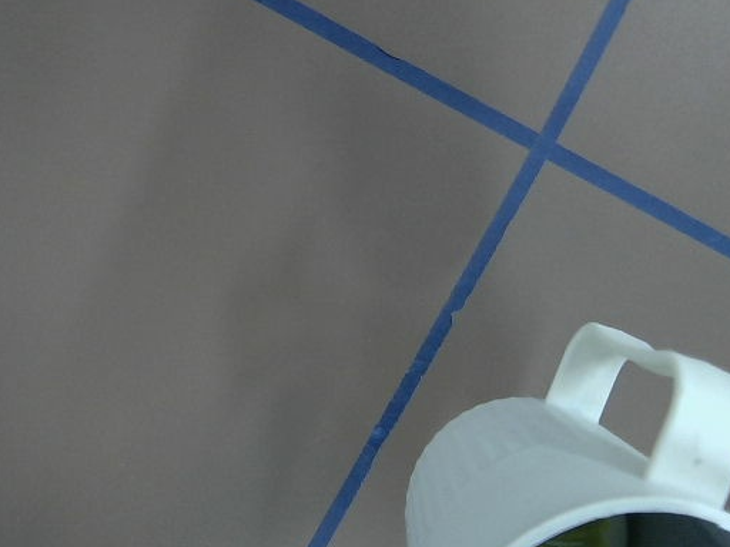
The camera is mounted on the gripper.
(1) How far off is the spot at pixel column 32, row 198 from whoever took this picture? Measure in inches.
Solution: 14.3 in.
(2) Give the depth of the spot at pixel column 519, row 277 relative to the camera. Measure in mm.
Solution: 366 mm.
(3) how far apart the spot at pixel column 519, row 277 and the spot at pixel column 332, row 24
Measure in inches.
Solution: 6.6 in.
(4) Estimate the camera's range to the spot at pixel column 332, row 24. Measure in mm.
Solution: 348 mm.
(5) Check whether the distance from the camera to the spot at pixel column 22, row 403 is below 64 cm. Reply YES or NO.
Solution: YES.
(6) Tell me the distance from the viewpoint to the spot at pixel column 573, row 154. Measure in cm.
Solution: 35.5 cm.
